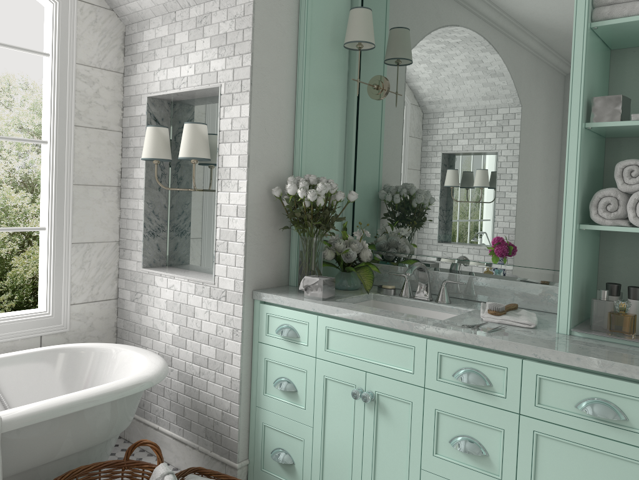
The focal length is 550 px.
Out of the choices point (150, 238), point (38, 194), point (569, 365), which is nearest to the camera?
point (569, 365)

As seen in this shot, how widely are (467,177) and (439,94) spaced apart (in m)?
0.50

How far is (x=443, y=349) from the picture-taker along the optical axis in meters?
2.30

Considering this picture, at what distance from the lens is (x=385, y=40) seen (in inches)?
131

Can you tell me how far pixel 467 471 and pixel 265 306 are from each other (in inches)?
49.8

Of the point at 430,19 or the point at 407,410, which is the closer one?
the point at 407,410

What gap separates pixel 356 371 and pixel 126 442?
76.6 inches

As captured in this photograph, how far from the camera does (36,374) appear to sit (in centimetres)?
302

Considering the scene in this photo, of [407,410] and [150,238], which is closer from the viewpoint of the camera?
[407,410]

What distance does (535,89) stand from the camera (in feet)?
9.08

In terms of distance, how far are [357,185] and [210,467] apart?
1851mm

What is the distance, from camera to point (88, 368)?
3.14 metres

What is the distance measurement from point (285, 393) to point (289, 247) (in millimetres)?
815

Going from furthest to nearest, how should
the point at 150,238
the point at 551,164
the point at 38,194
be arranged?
1. the point at 38,194
2. the point at 150,238
3. the point at 551,164

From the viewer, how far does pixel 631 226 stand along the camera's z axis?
2.21 m

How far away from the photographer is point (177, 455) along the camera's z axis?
3323 millimetres

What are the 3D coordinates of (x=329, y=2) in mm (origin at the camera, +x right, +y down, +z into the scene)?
(58, -1276, 3294)

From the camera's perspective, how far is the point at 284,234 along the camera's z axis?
3185 millimetres

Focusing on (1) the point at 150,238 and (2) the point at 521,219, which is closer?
(2) the point at 521,219

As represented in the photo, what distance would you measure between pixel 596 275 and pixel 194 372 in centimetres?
221

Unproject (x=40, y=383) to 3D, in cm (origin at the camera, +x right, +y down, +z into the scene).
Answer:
(-153, 91, 302)

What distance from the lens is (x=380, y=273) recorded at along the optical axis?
10.9ft

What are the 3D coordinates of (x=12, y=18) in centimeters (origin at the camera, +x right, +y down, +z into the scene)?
(-435, -281, 785)
